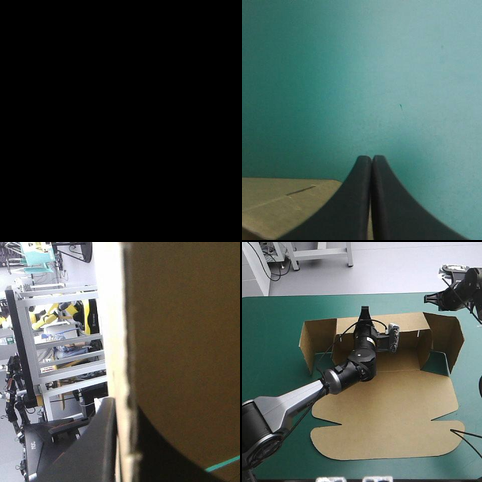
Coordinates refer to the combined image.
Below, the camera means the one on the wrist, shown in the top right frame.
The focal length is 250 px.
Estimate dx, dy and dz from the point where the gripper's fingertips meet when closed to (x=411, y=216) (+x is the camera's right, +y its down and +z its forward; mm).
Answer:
(10, 1, -52)

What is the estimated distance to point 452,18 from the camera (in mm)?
304

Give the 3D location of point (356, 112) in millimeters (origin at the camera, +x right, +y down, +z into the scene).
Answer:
(-7, -10, 308)

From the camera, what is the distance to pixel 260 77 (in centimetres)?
33.4

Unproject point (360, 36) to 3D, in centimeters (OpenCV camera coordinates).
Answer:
(-0.2, -10.9, 32.0)

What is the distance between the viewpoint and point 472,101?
28.8 centimetres

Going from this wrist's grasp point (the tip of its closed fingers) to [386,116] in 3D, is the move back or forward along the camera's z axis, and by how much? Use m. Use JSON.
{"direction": "forward", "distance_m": 0.178}

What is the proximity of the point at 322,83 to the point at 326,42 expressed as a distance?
5.7cm

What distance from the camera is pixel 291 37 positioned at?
1.100 feet

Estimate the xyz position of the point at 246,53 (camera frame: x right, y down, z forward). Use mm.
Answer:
(-159, -92, 342)

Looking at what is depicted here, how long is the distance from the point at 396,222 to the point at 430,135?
23.3cm

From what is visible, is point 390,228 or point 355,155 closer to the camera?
point 390,228

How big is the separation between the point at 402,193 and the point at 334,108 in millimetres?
235

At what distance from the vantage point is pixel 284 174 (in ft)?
1.024

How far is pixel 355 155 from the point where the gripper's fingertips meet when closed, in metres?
0.179

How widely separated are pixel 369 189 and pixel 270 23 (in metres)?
0.321

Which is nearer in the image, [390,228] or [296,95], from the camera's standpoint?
[390,228]

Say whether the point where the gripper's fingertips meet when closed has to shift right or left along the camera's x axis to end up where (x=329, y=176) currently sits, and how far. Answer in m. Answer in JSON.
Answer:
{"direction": "left", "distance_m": 0.044}

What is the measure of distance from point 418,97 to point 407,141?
5.6 cm

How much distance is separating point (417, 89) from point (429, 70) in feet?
0.091

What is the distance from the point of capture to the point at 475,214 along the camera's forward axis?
0.893 ft

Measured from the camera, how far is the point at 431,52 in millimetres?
303

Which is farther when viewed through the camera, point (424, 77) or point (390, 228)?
point (424, 77)

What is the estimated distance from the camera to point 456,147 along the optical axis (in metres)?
0.284

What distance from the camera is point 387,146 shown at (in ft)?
0.972
